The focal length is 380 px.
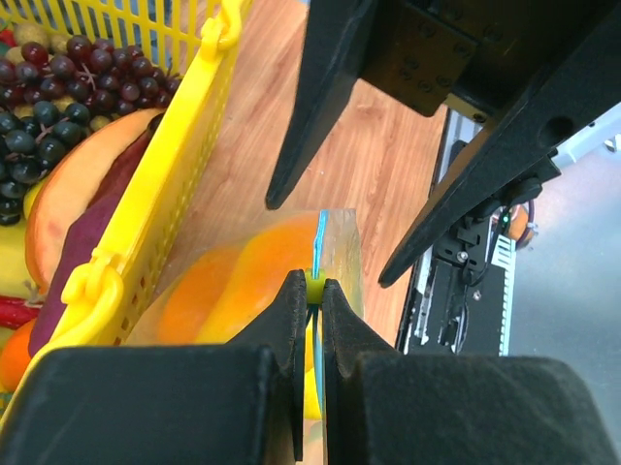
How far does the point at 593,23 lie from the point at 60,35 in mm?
463

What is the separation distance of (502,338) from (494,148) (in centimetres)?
40.7

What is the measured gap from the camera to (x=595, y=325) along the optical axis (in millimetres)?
500

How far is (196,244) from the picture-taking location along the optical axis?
0.41 m

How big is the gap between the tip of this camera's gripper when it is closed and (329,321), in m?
0.05

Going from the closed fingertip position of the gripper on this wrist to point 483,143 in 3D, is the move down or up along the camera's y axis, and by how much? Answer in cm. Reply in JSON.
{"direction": "up", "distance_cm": 4.8}

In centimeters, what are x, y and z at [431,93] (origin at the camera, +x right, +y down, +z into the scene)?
(4.9, -6.1, 16.0)

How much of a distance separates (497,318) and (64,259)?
17.84 inches

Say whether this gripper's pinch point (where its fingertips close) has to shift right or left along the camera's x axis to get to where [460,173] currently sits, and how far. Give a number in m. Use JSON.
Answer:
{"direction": "right", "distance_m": 0.049}

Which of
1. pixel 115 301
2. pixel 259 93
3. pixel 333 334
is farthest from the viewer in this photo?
pixel 259 93

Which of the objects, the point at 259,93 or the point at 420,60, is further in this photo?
the point at 259,93

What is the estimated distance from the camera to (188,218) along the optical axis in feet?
1.37

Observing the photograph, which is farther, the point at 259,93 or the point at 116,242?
the point at 259,93

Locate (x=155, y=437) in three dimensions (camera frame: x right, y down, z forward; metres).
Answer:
(-0.012, 0.016, 0.029)

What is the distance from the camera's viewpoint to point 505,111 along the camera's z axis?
4.70 inches

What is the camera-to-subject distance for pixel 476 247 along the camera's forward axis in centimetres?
49.3

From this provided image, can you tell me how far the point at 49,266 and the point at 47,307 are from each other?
0.03 m

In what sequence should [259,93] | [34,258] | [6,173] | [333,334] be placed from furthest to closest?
[259,93]
[6,173]
[34,258]
[333,334]

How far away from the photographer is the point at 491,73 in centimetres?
14.3

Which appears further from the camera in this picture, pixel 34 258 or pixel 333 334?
pixel 34 258

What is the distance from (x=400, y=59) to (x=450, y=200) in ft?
0.22

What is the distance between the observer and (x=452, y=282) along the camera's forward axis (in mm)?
471

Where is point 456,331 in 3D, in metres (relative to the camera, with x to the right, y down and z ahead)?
(0.165, 0.113, 0.444)

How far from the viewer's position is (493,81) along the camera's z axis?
5.80 inches

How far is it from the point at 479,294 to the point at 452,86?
376mm

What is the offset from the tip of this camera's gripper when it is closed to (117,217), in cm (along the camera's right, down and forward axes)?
(-8.5, -2.6, 1.4)

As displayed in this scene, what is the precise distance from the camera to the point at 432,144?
0.55m
